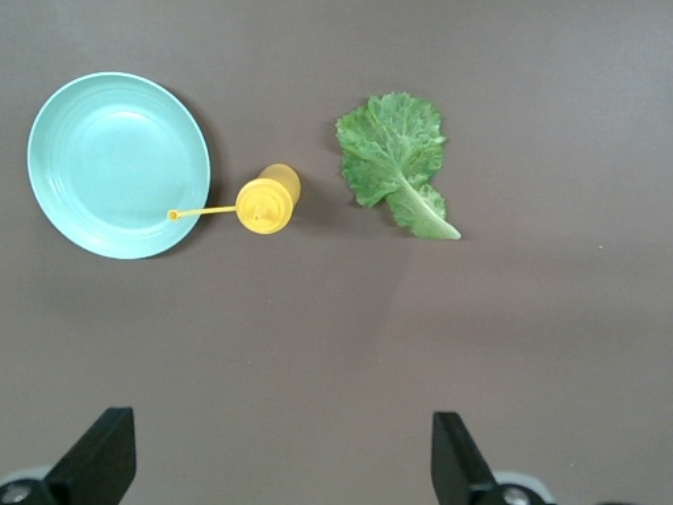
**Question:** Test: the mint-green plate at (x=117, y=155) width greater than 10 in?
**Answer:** nope

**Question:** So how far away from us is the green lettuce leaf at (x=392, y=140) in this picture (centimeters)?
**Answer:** Close to 53.4 cm.

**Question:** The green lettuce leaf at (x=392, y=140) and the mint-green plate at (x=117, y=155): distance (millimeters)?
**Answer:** Somewhere around 300 mm.

